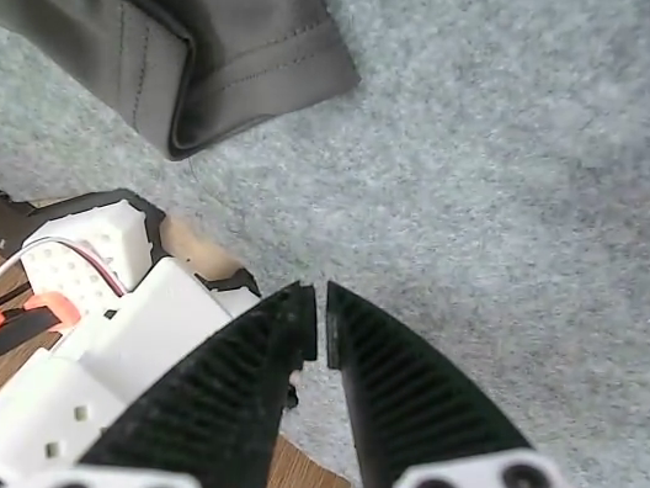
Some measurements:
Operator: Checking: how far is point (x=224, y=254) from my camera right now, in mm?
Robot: About 210 mm.
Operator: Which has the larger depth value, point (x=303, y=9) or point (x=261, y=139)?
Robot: It would be point (x=261, y=139).
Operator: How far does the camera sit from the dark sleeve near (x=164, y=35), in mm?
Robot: About 150 mm.
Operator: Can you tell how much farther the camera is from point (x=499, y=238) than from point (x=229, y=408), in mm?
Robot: Point (x=499, y=238) is farther by 72 mm.
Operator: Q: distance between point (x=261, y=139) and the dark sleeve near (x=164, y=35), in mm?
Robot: Approximately 40 mm.
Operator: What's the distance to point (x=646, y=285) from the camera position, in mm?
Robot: Looks like 160 mm.
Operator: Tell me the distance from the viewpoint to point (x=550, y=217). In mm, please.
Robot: Close to 157 mm.
